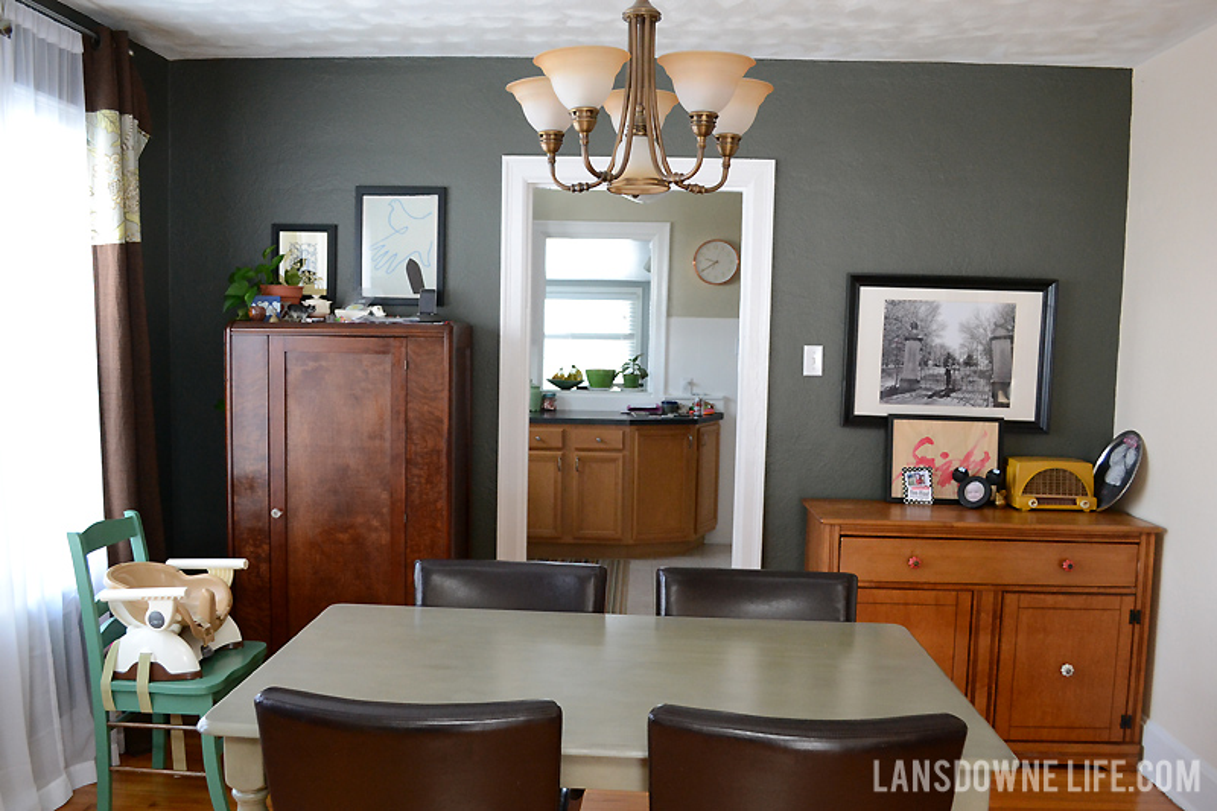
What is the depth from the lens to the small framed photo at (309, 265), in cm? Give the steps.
Edges: (308, 223), (308, 294)
Physical span parallel to the image plane ≈ 28.1 cm
Span in the image = 294 - 223 = 71 px
Focal length ≈ 910 px
Depth = focal length × physical span / span in the image = 910 × 28.1 / 71 = 360.2 cm
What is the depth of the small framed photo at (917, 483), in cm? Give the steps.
Edges: (917, 466), (917, 504)
Physical span parallel to the image plane ≈ 14.4 cm
Span in the image = 504 - 466 = 38 px
Depth = focal length × physical span / span in the image = 910 × 14.4 / 38 = 344.8 cm
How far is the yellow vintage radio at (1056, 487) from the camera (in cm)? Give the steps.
Edges: (1005, 483), (1094, 484)
Physical span parallel to the image plane ≈ 32.7 cm
Span in the image = √((1094 - 1005)² + (484 - 483)²) = 89 px
Depth = focal length × physical span / span in the image = 910 × 32.7 / 89 = 334.3 cm
